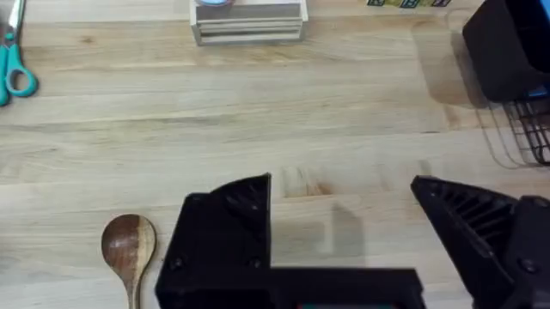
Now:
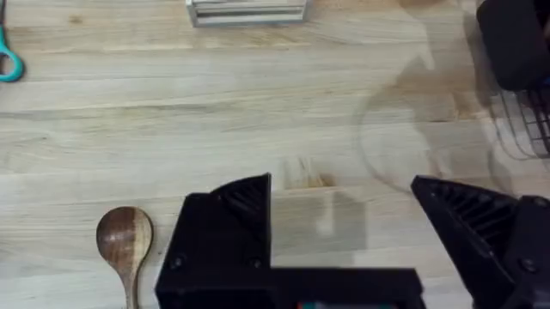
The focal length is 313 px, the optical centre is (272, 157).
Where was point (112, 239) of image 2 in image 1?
[116, 245]
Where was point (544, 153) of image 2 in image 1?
[533, 162]
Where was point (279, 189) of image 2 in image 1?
[278, 196]
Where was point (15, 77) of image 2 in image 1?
[29, 92]
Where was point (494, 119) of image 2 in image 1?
[484, 130]
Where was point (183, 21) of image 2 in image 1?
[188, 40]
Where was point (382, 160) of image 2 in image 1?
[378, 170]
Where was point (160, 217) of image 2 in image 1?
[163, 225]
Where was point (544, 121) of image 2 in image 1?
[531, 132]
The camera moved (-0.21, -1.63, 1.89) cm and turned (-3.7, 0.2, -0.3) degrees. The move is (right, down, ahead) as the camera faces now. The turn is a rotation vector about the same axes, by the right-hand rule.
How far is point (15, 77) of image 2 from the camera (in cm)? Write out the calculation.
Match in image 1: (29, 92)
Lens distortion: small
With the camera's turn undone = (29, 92) rotated by (3.7, -0.2, 0.3) degrees = (24, 69)
Parallax in x = 24 - 15 = 9 px, too small to triangulate
Estimated depth: about 45.8 cm
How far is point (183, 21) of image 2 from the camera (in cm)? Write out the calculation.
Match in image 1: (188, 40)
Lens distortion: small
With the camera's turn undone = (188, 40) rotated by (3.7, -0.2, 0.3) degrees = (185, 16)
Parallax in y = 16 - 21 = -5 px, too small to triangulate
Estimated depth: about 50.0 cm
